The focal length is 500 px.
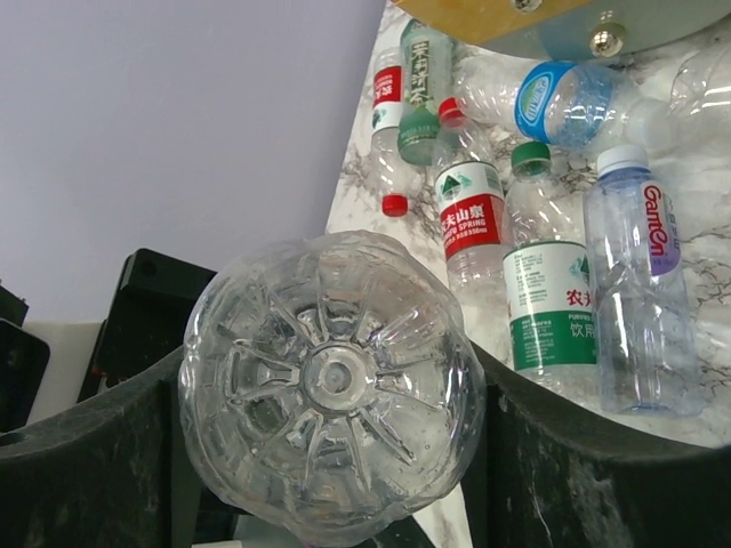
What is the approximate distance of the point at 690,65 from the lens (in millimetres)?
297

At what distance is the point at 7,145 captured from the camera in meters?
0.688

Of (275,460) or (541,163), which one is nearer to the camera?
(275,460)

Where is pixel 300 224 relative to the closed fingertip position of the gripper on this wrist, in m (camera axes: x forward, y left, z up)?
(0.753, 0.108, 0.110)

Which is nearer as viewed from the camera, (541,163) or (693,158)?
(693,158)

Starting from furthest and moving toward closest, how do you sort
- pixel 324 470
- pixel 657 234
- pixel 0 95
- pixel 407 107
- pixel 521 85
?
pixel 0 95 → pixel 407 107 → pixel 521 85 → pixel 657 234 → pixel 324 470

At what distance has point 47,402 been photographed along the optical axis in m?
0.212

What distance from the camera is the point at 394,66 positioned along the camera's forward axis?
64.0 centimetres

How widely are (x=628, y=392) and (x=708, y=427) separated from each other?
0.050 m

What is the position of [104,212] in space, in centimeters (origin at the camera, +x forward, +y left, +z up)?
(76.2, 40.8, 9.6)

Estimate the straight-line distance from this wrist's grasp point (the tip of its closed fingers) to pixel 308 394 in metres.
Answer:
0.047

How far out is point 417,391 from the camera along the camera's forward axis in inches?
4.08

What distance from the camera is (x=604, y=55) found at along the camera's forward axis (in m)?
0.348

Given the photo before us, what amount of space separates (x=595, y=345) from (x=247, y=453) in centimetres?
29.9

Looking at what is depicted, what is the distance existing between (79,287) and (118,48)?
36.9 cm

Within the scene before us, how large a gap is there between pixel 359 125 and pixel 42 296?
573mm

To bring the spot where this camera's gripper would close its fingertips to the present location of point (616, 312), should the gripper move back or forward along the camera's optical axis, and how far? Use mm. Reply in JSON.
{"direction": "forward", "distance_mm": 167}

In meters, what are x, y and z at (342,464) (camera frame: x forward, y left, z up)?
(0.100, 0.005, -0.039)

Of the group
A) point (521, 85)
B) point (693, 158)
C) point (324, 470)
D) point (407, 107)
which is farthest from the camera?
point (407, 107)

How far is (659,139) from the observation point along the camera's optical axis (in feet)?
1.092

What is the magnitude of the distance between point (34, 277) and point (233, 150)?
36.6cm

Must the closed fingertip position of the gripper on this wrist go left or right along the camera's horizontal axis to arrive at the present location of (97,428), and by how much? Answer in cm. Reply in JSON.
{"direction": "left", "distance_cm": 3.2}

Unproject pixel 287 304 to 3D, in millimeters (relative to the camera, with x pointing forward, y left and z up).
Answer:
(106, 17, -6)

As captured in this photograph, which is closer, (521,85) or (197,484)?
(197,484)

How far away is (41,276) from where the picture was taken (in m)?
0.744

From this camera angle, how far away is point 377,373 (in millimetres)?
104
